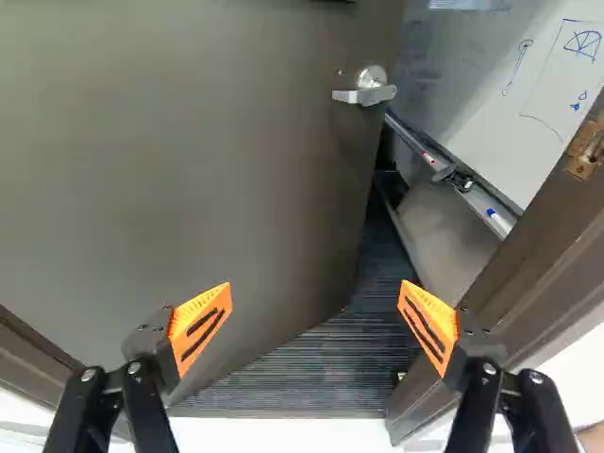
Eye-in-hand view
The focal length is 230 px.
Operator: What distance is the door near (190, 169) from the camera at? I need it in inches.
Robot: 17.7 inches
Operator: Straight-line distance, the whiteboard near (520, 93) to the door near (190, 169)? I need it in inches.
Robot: 36.2 inches
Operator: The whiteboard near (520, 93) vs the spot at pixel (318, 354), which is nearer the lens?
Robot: the whiteboard near (520, 93)
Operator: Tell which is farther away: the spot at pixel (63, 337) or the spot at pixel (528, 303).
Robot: the spot at pixel (63, 337)
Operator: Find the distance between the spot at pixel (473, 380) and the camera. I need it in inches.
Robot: 3.9 inches
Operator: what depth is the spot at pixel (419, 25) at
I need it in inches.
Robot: 47.7 inches
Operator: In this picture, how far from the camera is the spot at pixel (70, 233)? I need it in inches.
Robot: 15.9 inches
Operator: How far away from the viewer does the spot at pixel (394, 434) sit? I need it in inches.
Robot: 28.5 inches
